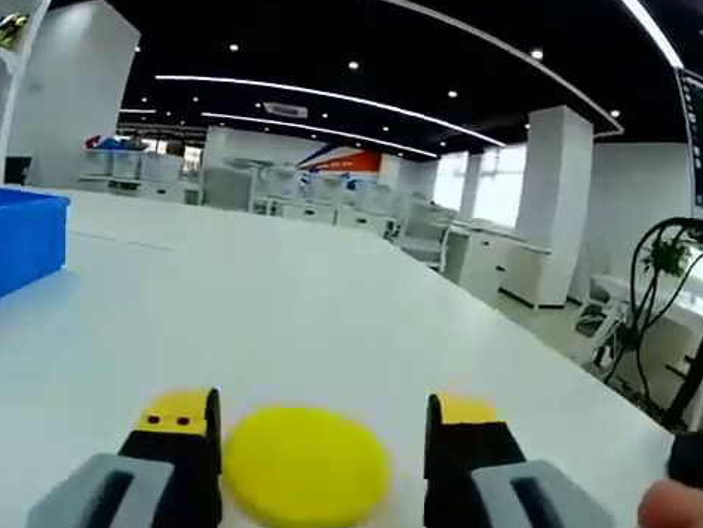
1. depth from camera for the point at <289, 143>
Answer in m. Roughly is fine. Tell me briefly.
About 5.1 m from the camera.
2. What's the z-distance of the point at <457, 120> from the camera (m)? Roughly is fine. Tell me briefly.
Looks like 4.9 m.
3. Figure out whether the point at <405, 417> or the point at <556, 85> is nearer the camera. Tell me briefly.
The point at <405, 417>, it seems.
